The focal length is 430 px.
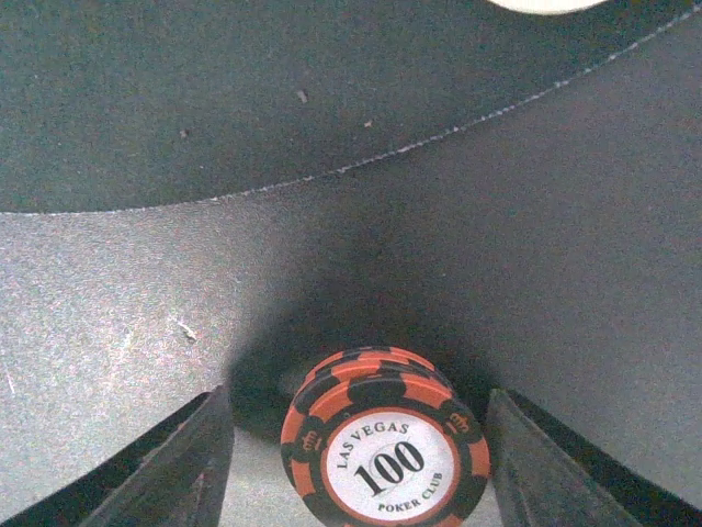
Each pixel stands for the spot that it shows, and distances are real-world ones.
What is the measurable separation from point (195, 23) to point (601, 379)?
0.361 ft

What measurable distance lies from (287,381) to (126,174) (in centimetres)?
5.6

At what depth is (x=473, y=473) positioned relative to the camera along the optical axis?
0.271 ft

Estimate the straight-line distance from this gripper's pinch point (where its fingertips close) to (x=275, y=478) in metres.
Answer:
0.029

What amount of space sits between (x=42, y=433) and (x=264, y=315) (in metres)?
0.066

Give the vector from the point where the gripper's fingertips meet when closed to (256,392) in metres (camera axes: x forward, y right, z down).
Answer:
(0.003, -0.024, -0.004)

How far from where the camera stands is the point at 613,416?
0.095 metres

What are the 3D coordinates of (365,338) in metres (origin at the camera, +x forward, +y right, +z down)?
(0.094, 0.004, 0.016)

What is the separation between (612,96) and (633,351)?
0.173 ft

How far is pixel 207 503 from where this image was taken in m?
0.085

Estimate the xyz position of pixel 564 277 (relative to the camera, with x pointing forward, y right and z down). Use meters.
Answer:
(0.088, 0.045, 0.003)

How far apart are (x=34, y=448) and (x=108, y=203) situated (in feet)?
0.220

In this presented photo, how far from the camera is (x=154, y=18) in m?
0.079

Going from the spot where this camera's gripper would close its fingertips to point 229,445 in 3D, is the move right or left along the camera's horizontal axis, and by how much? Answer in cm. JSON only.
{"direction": "left", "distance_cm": 3.0}

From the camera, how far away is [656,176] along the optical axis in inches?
3.26

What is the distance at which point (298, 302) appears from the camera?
0.093m

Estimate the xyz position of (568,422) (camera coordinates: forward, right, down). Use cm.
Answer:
(9.6, 5.0, 3.5)

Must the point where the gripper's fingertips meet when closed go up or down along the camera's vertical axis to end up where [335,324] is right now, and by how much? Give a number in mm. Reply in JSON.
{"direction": "up", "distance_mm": 20}

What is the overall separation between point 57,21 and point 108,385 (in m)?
0.077

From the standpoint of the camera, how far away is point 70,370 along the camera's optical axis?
0.100 metres

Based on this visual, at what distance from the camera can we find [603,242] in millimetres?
86

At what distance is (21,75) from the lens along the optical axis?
3.28 inches
